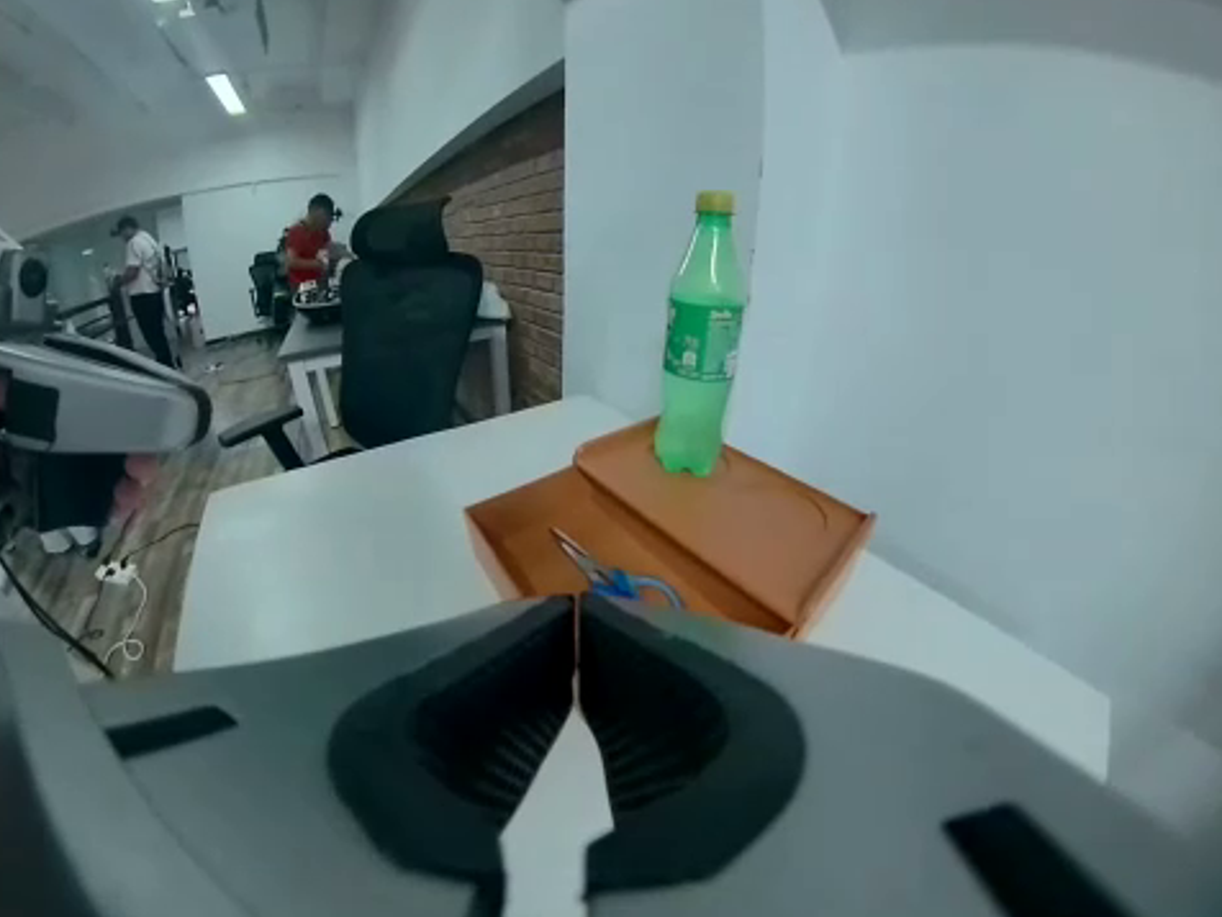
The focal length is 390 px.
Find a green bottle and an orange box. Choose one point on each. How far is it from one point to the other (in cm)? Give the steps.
Green bottle: pixel (707, 294), depth ≈ 27.2 cm
Orange box: pixel (750, 545), depth ≈ 26.0 cm
Offset across the image ≈ 18.8 cm
Depth offset = 27.2 − 26.0 = 1.2 cm
Distance = √(offset across the image² + depth offset²) = √(18.8² + 1.2²) = 18.8 cm
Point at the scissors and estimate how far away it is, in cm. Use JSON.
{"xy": [614, 581], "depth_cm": 29.8}
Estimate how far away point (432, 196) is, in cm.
192.8
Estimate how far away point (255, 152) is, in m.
3.134
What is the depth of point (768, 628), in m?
0.221
